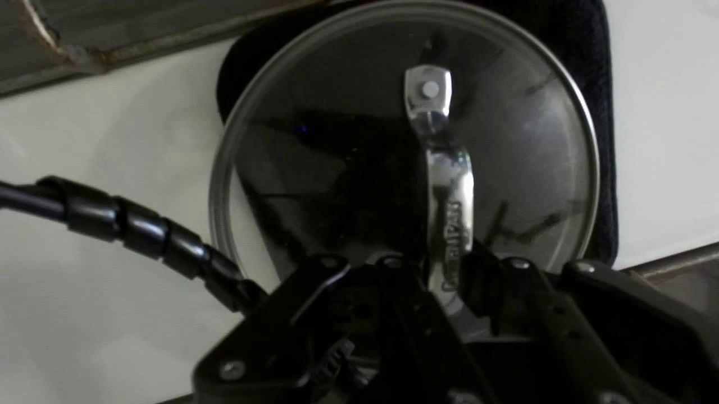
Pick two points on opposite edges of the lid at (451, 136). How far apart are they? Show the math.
True span ≈ 16.2 cm
Edge pixels: (222, 141), (593, 133)
Span in pixels = √((593 - 222)² + (141 - 133)²) = 371 px
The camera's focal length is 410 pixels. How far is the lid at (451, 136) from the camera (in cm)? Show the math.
Depth = focal length · true span / span in pixels = 410 · 16.2 / 371 = 17.9 cm
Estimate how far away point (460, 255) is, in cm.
13.3
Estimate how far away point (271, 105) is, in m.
0.172
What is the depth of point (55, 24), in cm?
17.1
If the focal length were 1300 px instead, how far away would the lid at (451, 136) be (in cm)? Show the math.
Depth = focal length · true span / span in pixels = 1300 · 16.2 / 371 = 56.8 cm
